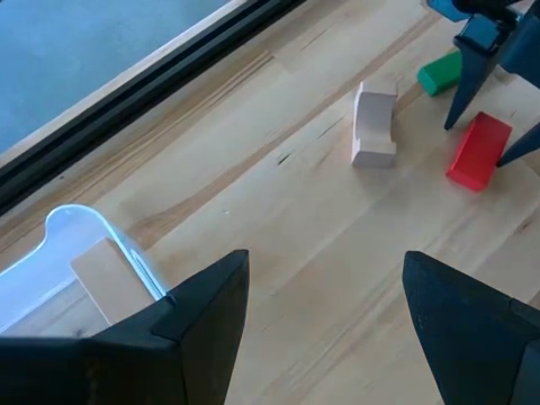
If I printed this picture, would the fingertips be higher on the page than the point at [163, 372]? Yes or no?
Yes.

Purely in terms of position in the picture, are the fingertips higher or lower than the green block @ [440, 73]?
In the picture, the fingertips appear lower than the green block @ [440, 73].

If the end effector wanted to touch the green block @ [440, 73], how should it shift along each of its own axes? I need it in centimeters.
You'd move 11.1 cm right, 5.6 cm up and 23.9 cm forward.

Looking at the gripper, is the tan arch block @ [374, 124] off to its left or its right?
Right, as far as I can tell.

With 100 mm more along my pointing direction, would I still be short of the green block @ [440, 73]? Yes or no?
yes

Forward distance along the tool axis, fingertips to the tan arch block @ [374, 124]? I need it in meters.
0.212 m more.

